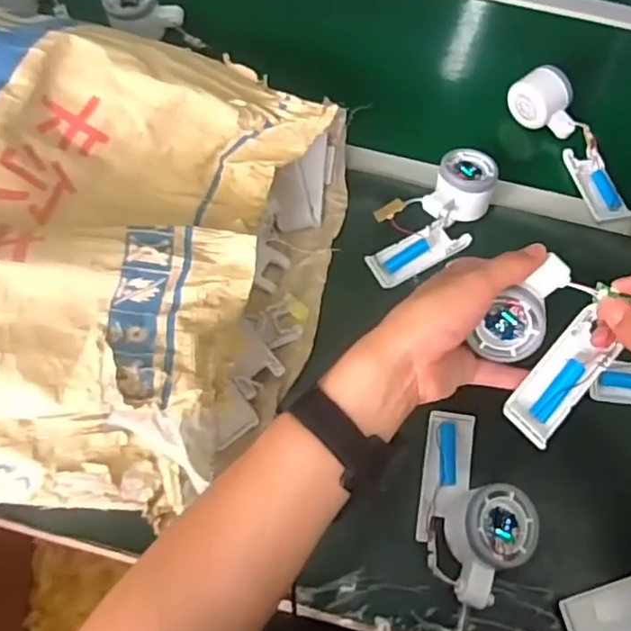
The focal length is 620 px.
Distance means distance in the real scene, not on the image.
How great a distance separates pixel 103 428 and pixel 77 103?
0.805ft

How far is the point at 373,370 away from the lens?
14.25 inches

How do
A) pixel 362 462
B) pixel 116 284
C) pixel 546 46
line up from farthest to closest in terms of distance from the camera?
pixel 546 46
pixel 116 284
pixel 362 462

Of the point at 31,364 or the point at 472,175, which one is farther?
the point at 472,175

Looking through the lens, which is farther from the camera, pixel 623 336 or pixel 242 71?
pixel 242 71

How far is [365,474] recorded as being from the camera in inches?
14.98

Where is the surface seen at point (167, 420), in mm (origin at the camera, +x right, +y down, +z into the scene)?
(-93, 68, 455)

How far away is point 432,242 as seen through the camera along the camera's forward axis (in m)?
0.621

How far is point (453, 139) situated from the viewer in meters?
0.998

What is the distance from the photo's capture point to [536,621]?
0.485 m

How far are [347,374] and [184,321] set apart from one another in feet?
0.510

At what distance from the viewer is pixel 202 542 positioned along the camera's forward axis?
355 millimetres

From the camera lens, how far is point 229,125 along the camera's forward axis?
1.770 feet

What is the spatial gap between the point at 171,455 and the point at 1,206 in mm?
209

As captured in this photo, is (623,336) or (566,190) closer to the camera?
(623,336)

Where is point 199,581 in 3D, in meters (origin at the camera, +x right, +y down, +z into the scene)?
(-0.053, 0.133, 0.349)

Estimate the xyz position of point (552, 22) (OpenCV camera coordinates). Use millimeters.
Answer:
(386, -476, 903)

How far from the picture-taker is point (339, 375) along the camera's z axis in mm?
366

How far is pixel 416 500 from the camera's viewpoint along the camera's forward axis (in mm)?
525

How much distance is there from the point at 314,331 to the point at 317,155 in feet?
0.596

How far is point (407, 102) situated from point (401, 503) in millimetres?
682

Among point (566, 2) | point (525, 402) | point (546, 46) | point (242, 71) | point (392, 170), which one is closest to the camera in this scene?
point (525, 402)

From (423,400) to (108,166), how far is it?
1.042 ft
